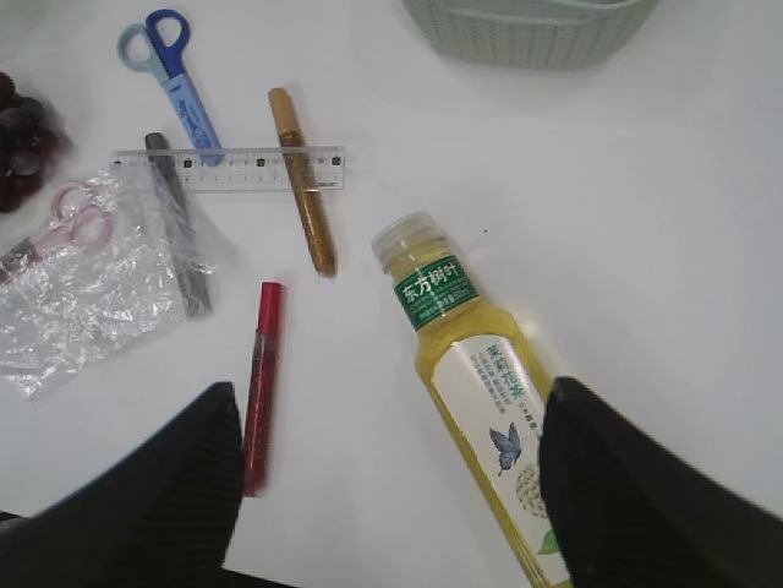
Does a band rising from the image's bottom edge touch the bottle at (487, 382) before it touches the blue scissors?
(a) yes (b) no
a
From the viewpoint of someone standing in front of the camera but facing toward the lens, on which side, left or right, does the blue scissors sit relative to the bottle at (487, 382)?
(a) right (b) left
a
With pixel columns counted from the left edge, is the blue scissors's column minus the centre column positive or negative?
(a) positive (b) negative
b
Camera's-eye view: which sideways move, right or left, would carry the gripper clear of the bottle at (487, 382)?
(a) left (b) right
a
